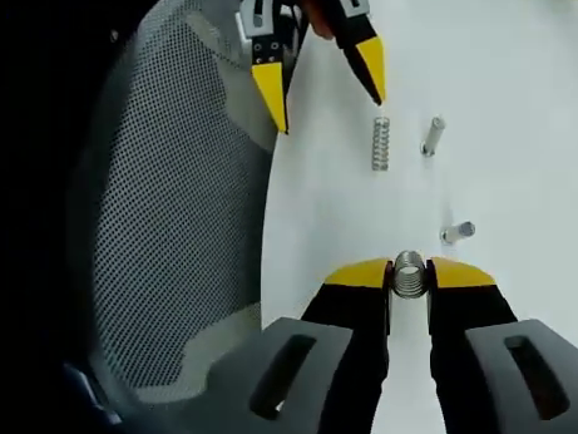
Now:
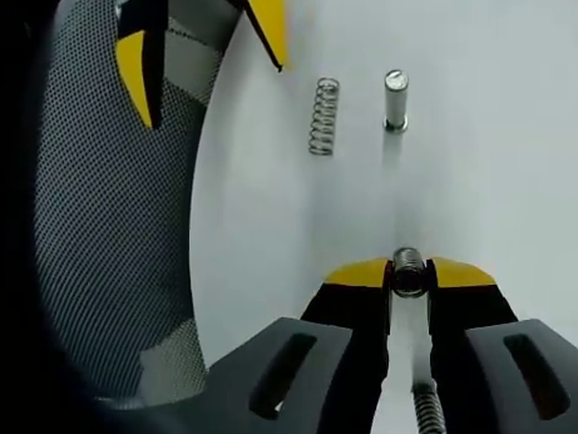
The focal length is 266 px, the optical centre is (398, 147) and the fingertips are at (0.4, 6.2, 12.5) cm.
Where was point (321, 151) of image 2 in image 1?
[380, 168]
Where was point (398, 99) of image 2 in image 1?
[436, 132]
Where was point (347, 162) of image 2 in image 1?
[397, 177]
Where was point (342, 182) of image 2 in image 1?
[395, 190]
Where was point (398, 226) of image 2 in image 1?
[429, 230]
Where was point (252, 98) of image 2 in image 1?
[322, 125]
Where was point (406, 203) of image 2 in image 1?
[436, 211]
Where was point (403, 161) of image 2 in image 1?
[435, 178]
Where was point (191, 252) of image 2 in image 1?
[263, 246]
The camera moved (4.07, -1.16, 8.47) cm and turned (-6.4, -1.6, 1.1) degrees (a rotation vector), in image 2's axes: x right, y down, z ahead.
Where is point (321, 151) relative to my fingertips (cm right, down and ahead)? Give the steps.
Same point in image 1: (380, 168)
Lens distortion: small
Corrected for the turn = (380, 168) rotated by (6.4, 1.6, -1.1) degrees = (388, 139)
Disparity in x = 388 − 321 = 67 px
Pixels from centre = 388 − 398 = -10 px
Depth = (focal length × move right − pixels from centre × move ahead) / disparity = (266 × 4.07 − (-10) × 8.47) / 67 = (1082.62 − (-84.7)) / 67 = 1167.32 / 67 = 17.4 cm
Right of the camera ≈ -5.2 cm
Down from the camera ≈ 0.3 cm
From the fingertips = (right, down, depth) − fingertips = (-5.2, 0.3, 17.4) − (0.4, 6.2, 12.5) = (-5.6, -5.9, 4.9) cm
Would closing now pinch that exact spot? no
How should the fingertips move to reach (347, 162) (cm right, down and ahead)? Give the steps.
Same point in image 1: (397, 177)
Lens distortion: small
Corrected for the turn = (397, 177) rotated by (6.4, 1.6, -1.1) degrees = (405, 147)
Disparity in x = 405 − 347 = 58 px
Pixels from centre = 405 − 398 = 7 px
Depth = (focal length × move right − pixels from centre × move ahead) / disparity = (266 × 4.07 − 7 × 8.47) / 58 = (1082.62 − 59.29) / 58 = 1023.33 / 58 = 17.6 cm
Right of the camera = (x − centre x) × depth / focal length = (347 − 398) × 17.6 / 266 = -3.4 cm
Down from the camera = (y − centre y) × depth / focal length = (162 − 147) × 17.6 / 266 = 1.0 cm
From the fingertips = (right, down, depth) − fingertips = (-3.4, 1.0, 17.6) − (0.4, 6.2, 12.5) = (-3.8, -5.2, 5.1) cm
Would closing now pinch that exact spot? no
